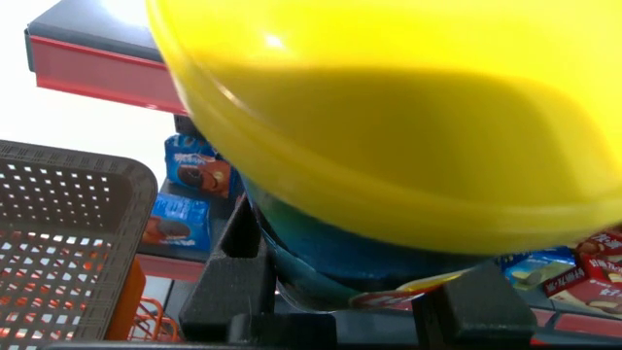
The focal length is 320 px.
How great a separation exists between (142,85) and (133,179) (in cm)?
7.6

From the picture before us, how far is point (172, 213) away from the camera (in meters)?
0.49

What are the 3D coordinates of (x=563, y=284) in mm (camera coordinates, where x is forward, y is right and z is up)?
(698, 547, -226)

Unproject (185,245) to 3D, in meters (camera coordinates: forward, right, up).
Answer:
(0.533, -0.215, -0.108)

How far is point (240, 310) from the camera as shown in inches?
2.69

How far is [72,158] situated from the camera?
0.25m

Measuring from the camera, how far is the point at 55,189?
0.810 ft

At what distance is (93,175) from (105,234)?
0.210 ft

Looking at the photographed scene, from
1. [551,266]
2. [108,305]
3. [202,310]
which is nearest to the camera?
[202,310]

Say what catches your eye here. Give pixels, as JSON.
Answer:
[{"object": "mesh basket", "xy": [67, 233]}]

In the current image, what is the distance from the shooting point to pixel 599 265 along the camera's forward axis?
67.2 centimetres

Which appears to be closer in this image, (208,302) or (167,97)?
(208,302)

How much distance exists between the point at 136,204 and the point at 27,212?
4.01 inches

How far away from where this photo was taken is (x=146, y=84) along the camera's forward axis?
0.831ft

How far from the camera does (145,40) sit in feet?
0.84

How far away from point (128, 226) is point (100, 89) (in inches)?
4.50

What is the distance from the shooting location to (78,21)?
9.82 inches

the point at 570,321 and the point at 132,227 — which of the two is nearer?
the point at 132,227
